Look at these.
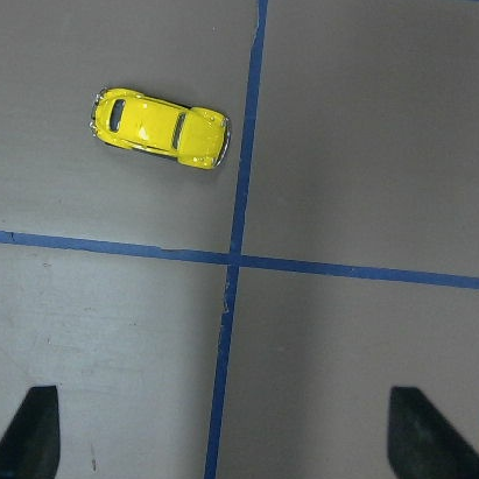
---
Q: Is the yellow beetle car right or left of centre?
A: left
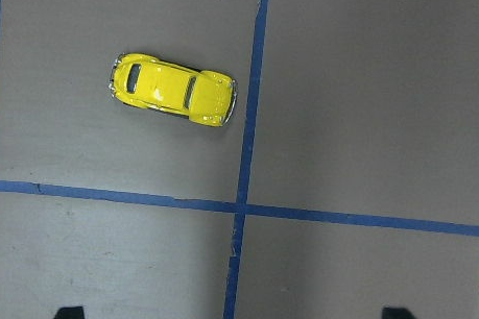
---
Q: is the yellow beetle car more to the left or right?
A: left
